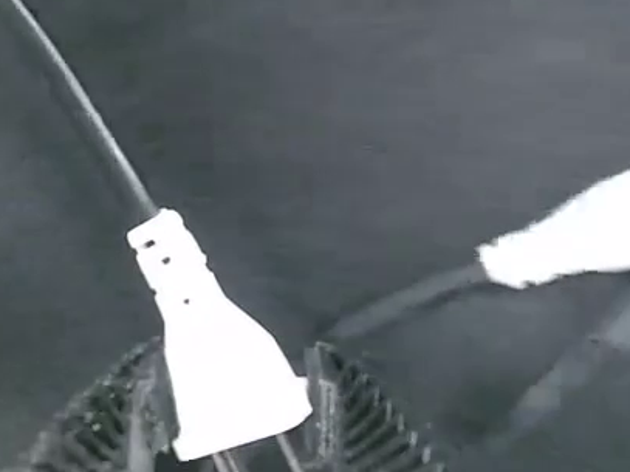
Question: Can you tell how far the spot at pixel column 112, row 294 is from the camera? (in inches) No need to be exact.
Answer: 6

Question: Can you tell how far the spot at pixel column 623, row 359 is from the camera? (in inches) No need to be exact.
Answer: 6

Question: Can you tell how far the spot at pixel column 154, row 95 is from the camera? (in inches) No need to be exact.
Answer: 6

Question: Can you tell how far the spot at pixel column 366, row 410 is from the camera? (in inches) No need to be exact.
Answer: 4

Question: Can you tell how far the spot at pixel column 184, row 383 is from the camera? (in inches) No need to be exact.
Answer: 5

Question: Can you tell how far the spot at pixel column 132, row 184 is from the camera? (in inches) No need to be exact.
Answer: 6

